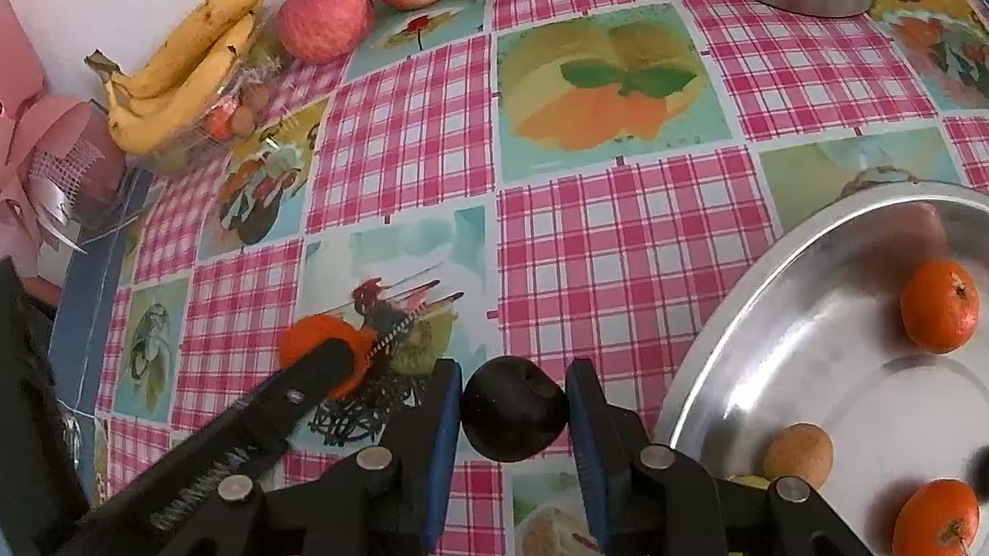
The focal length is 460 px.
Question: For the dark round fruit @ [512, 407], is its width over 1.2 cm? Write 1 for yes and 0 for no.
Answer: 1

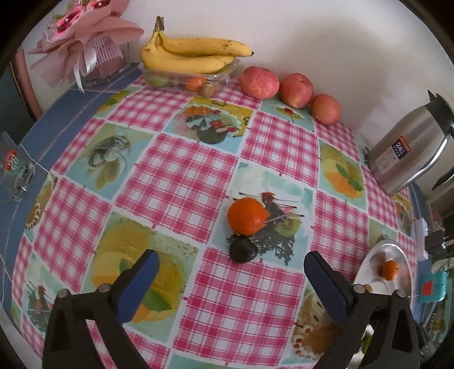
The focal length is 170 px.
Question: For the tangerine @ [246, 215], is its width over 8 cm? Write 1 for yes and 0 for no.
Answer: 0

